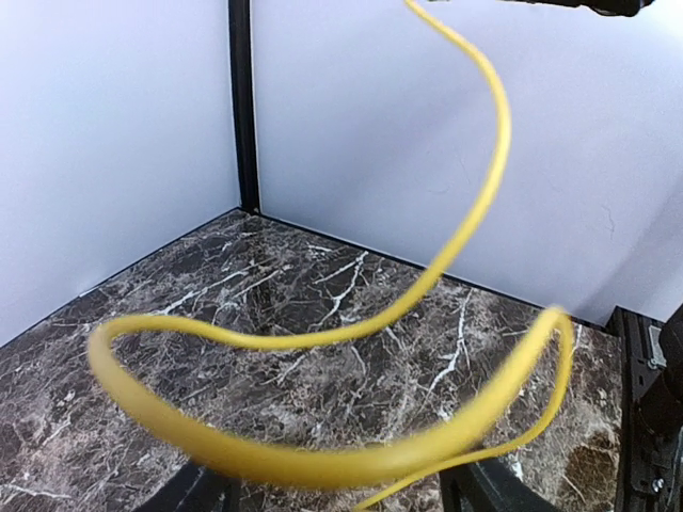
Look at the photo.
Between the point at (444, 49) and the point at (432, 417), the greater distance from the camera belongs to the point at (444, 49).
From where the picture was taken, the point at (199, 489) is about 2.7 inches away.
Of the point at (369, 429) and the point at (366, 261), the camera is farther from the point at (366, 261).
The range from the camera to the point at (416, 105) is 19.8 inches.
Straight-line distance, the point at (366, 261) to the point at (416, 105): 9.8 inches.
